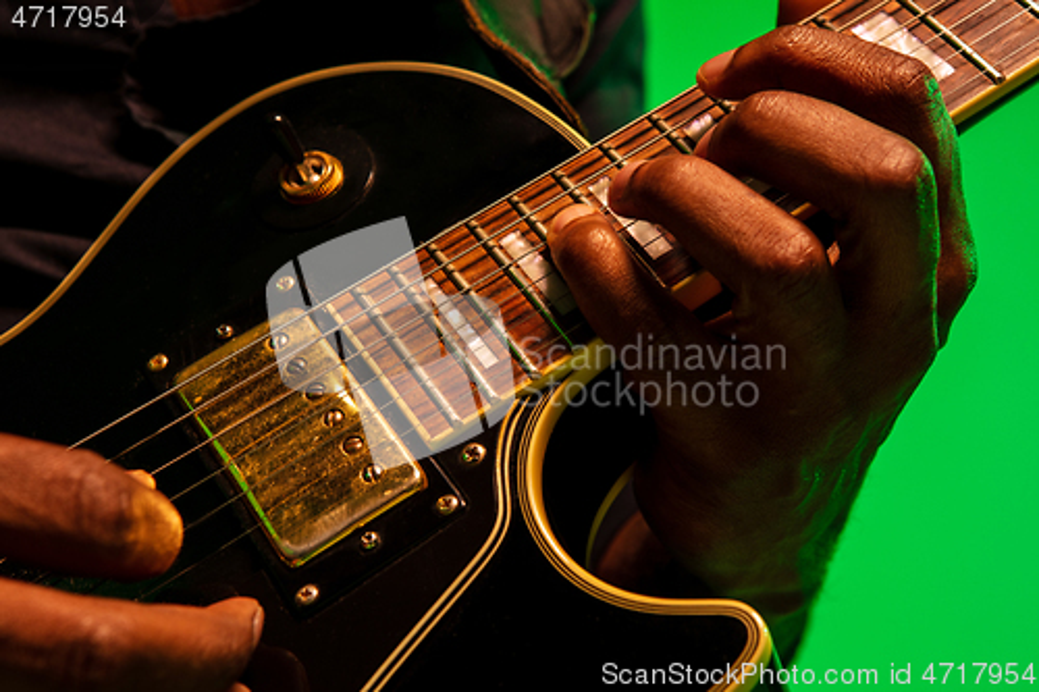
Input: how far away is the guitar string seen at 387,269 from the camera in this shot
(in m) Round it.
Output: 0.23
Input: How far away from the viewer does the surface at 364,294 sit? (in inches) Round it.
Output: 9
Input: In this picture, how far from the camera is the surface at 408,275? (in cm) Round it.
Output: 23
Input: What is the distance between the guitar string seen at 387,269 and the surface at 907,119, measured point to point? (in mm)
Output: 140
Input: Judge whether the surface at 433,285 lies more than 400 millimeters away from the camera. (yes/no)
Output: no
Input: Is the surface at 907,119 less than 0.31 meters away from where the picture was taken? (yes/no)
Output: yes
